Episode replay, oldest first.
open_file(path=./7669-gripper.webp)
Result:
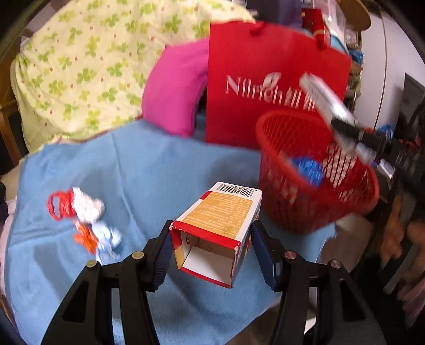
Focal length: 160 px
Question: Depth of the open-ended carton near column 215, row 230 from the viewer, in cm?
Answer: 9.4

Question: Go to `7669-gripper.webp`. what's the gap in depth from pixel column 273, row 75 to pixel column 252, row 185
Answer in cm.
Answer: 9.5

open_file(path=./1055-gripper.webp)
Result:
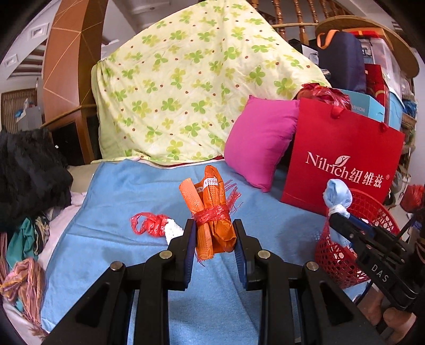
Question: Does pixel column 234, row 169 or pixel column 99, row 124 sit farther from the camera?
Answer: pixel column 99, row 124

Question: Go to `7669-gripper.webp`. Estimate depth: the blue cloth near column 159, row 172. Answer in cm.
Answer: 36.0

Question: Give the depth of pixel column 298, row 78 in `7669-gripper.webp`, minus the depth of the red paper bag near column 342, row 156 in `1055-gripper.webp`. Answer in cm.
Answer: -5.8

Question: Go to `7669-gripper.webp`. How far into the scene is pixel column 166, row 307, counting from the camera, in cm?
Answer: 15.6

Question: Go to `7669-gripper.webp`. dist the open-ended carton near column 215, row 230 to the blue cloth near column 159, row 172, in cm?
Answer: 29.5

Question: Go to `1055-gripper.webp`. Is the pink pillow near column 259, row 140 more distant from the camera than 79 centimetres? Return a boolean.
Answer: false

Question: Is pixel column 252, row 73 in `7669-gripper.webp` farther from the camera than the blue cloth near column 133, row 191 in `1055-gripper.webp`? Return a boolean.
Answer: false

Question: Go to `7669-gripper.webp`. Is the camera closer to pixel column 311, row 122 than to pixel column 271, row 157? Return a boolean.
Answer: false

